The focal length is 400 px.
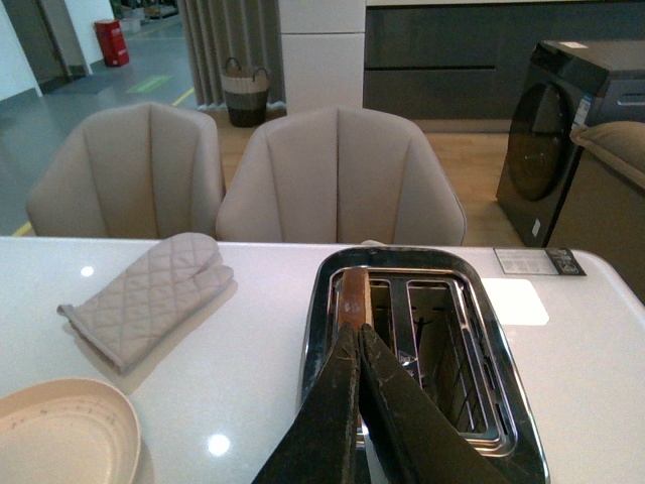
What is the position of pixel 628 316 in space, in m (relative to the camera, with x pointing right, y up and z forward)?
(0.449, -0.102, 0.583)

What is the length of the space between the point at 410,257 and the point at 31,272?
0.648 metres

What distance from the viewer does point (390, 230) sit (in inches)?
34.30

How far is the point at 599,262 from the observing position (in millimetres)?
683

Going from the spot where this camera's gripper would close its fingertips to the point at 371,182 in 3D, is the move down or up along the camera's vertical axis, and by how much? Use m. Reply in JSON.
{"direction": "up", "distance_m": 0.159}

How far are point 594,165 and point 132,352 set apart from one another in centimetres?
164.3

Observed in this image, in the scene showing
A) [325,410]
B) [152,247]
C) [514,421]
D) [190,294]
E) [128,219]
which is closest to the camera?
[325,410]

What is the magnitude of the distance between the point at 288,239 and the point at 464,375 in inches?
24.13

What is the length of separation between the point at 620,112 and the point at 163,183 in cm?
159.0

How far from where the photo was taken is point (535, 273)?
0.655m

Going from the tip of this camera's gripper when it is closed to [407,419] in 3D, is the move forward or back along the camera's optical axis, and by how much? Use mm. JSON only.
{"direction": "back", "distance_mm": 33}

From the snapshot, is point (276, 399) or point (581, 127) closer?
point (276, 399)

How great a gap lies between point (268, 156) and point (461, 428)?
648 mm

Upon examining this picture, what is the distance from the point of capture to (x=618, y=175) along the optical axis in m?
1.350

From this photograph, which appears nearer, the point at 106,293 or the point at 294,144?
the point at 106,293

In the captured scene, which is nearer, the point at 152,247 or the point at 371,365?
the point at 371,365

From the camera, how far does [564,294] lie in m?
0.620

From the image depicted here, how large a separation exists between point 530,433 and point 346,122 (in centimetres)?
70.1

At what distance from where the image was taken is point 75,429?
433mm

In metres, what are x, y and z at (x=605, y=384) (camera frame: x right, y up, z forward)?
(0.349, -0.170, 0.490)

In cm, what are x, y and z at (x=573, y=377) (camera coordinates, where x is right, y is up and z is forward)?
(31.6, -16.5, 50.0)

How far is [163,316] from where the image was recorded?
0.545 meters

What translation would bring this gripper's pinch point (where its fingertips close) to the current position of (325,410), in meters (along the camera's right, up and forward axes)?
(-0.007, -0.006, -0.031)

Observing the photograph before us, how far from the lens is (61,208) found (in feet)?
2.948

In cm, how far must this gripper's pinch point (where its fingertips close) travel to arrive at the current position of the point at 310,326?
22.3

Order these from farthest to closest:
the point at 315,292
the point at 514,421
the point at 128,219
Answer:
the point at 128,219
the point at 315,292
the point at 514,421

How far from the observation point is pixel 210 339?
1.813 ft
